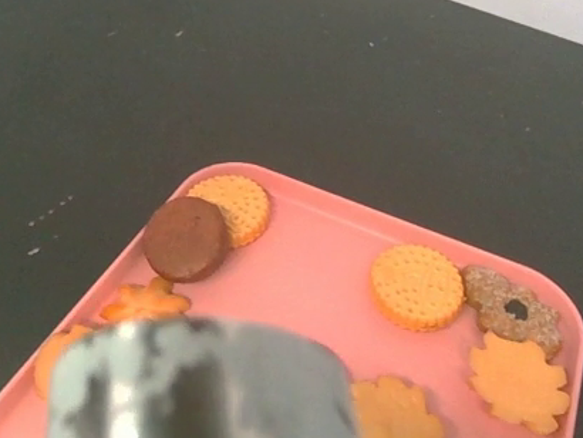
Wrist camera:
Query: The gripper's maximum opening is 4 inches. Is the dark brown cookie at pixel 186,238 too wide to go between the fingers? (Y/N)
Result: N
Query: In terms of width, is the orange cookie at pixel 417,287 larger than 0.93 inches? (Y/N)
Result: Y
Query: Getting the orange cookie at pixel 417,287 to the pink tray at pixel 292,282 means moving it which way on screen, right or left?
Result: left
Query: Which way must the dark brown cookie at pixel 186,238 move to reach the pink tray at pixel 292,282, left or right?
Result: right
